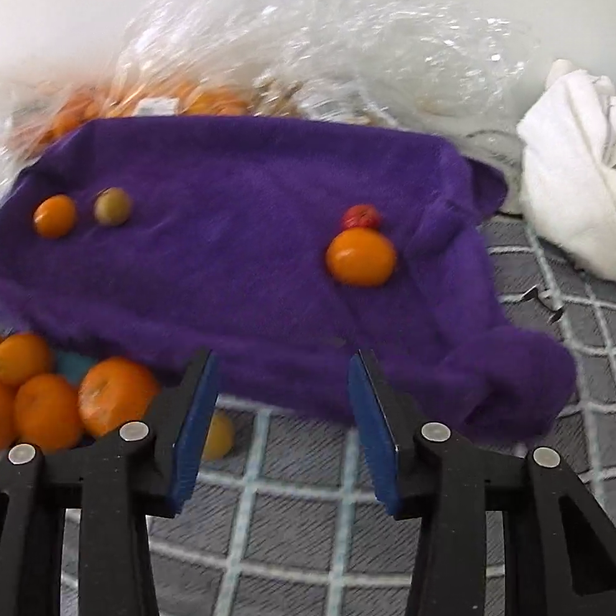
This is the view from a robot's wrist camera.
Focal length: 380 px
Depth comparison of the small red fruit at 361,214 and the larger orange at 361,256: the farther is the small red fruit.
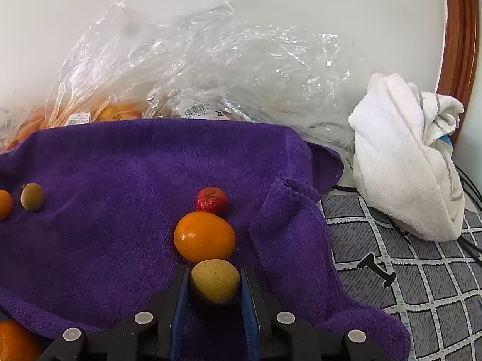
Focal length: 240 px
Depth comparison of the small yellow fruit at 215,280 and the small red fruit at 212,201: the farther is the small red fruit.
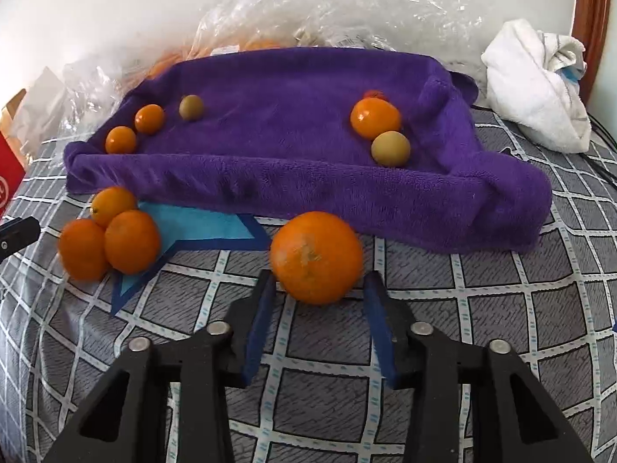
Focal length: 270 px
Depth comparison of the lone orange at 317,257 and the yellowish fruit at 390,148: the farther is the yellowish fruit.
